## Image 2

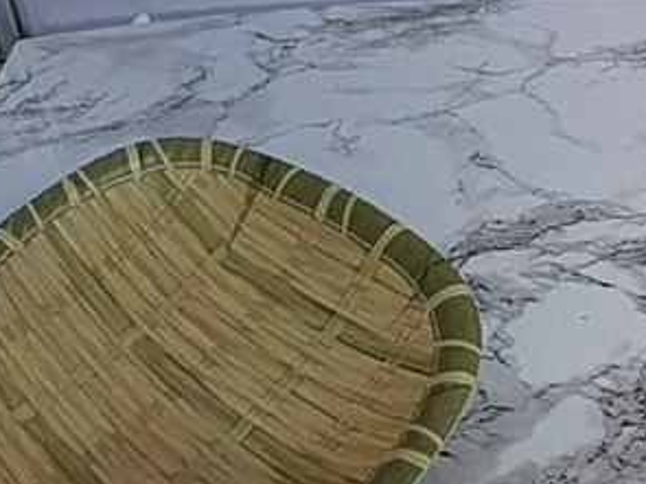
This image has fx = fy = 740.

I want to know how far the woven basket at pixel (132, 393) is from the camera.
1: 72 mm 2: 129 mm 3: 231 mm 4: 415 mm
3
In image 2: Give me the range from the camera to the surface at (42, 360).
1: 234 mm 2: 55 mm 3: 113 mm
1
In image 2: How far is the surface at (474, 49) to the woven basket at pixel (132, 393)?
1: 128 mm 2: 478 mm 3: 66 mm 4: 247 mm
4
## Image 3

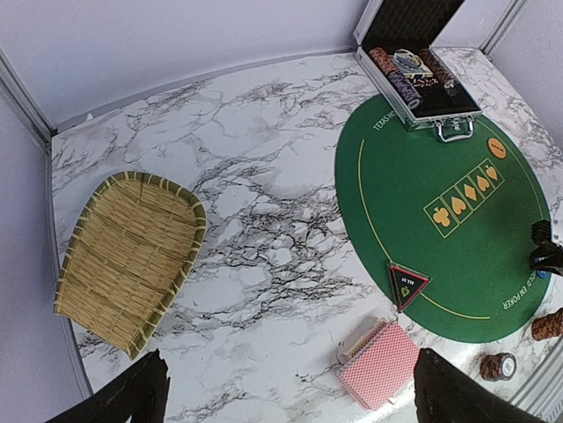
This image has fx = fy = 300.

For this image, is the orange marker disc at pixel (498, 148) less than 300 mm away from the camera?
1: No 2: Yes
1
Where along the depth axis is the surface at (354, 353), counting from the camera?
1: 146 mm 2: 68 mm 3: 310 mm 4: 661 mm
3
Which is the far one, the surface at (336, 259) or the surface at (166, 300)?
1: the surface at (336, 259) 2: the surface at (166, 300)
1
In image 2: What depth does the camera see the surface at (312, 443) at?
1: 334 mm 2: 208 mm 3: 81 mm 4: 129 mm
2
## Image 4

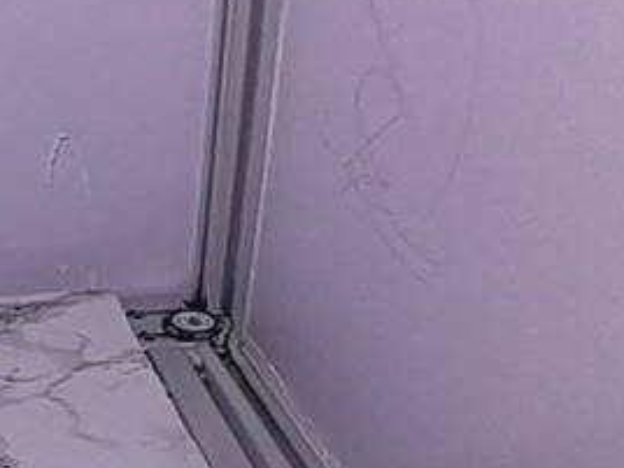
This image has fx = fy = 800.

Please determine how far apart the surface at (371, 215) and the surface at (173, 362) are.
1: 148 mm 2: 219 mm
1
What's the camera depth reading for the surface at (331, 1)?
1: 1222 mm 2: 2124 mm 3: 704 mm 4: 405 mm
4
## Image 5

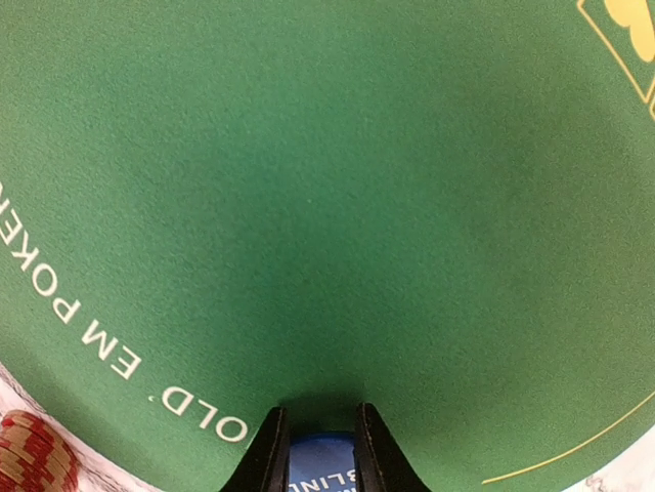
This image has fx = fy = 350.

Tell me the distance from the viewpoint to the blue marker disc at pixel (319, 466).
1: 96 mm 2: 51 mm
1
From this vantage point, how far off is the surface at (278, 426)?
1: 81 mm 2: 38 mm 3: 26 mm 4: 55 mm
1
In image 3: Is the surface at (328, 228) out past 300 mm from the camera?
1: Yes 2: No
1
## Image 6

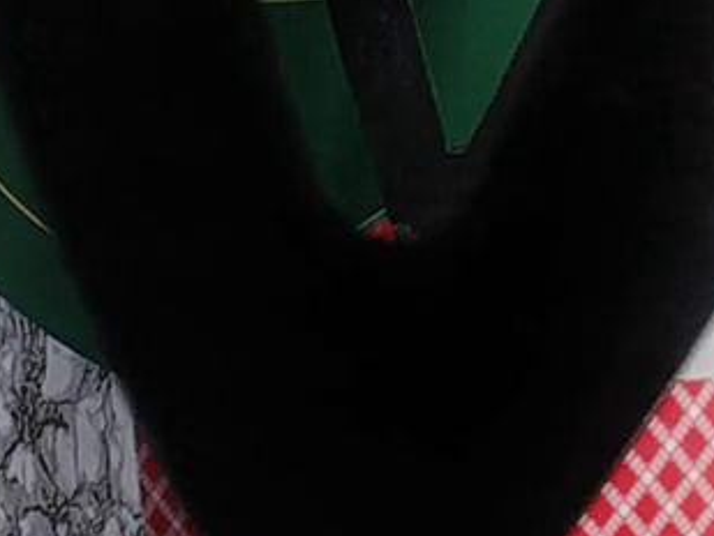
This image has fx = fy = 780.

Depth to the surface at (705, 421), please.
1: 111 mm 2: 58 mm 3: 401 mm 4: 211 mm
2
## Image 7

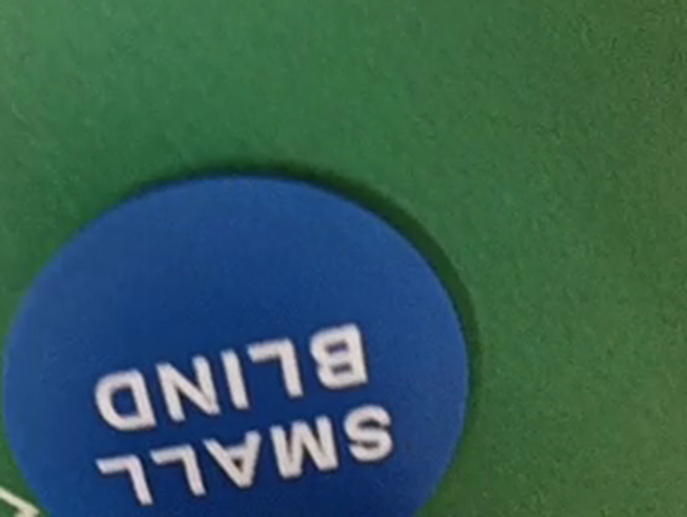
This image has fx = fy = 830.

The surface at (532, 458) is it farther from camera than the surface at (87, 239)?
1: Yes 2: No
1
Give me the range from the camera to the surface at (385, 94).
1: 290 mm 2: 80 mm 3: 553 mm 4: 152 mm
2
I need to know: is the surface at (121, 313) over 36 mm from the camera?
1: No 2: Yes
2
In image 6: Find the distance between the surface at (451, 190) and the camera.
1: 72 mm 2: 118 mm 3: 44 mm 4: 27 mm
2
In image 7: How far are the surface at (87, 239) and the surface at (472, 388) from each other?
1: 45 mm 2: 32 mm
1
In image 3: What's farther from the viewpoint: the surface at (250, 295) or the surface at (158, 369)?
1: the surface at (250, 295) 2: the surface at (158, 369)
1
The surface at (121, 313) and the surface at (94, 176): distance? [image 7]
14 mm
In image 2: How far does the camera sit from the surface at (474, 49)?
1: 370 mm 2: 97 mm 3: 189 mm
1
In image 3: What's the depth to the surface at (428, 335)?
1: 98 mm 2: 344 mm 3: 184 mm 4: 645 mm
2
